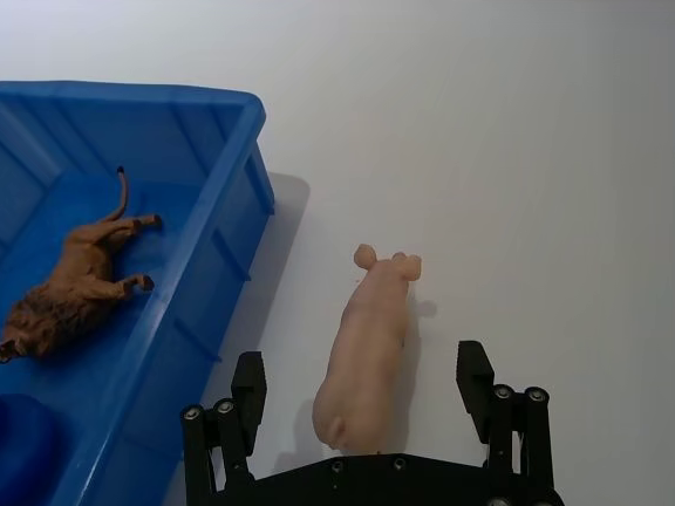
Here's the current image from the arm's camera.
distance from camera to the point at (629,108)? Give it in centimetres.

29 centimetres

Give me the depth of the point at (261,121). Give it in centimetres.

23 centimetres

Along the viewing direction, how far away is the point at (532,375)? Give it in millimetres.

212 millimetres

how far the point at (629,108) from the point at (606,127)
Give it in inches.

1 inch

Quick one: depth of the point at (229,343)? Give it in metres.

0.24 metres

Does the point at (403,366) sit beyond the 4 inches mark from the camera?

Yes

